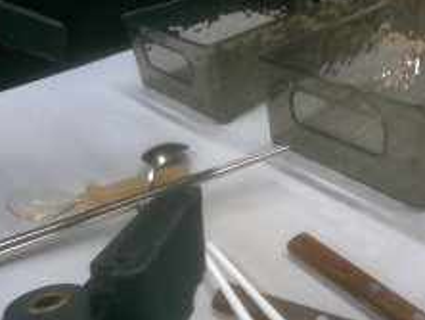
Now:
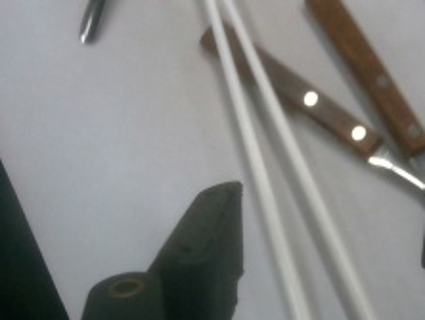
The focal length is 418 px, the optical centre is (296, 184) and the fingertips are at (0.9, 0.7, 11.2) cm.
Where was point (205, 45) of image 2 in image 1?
[217, 306]
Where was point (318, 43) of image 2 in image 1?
[310, 276]
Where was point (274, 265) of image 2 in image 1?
out of view
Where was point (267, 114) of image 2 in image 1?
out of view
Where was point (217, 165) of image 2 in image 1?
out of view
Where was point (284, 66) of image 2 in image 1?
[289, 301]
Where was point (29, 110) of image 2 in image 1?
out of view
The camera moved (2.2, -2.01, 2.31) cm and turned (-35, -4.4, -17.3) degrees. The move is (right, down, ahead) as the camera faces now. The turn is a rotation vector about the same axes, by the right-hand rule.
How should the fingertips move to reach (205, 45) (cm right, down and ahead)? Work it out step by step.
In image 1: (217, 306)
Lens distortion: small
With the camera's turn undone = (217, 306) rotated by (35, 4.4, 17.3) degrees = (255, 21)
Shift in x = 255 - 205 = 50 px
Pixels from centre = 255 - 296 = -41 px
Depth = (focal length * move right - pixels from centre * move ahead) / shift = (418 * 2.2 - (-41) * 2.31) / 50 = (919.6 - (-94.71)) / 50 = 1014.31 / 50 = 20.3 cm
Right of the camera = (x - centre x) * depth / focal length = (205 - 296) * 20.3 / 418 = -4.4 cm
Down from the camera = (y - centre y) * depth / focal length = (45 - 184) * 20.3 / 418 = -6.8 cm
From the fingertips = (right, down, depth) - fingertips = (-4.4, -6.8, 20.3) - (0.9, 0.7, 11.2) = (-5.3, -7.5, 9.1) cm
Would the fingertips close on that exact spot? no
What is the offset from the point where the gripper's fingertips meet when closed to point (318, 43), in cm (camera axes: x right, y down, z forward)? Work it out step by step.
In image 1: (310, 276)
Lens distortion: small
With the camera's turn undone = (310, 276) rotated by (35, 4.4, 17.3) degrees = (356, 19)
Shift in x = 356 - 318 = 38 px
Pixels from centre = 356 - 296 = 60 px
Depth = (focal length * move right - pixels from centre * move ahead) / shift = (418 * 2.2 - 60 * 2.31) / 38 = (919.6 - 138.6) / 38 = 781 / 38 = 20.6 cm
Right of the camera = (x - centre x) * depth / focal length = (318 - 296) * 20.6 / 418 = 1.1 cm
Down from the camera = (y - centre y) * depth / focal length = (43 - 184) * 20.6 / 418 = -6.9 cm
From the fingertips = (right, down, depth) - fingertips = (1.1, -6.9, 20.6) - (0.9, 0.7, 11.2) = (0.2, -7.6, 9.4) cm
Would the fingertips close on that exact spot? no
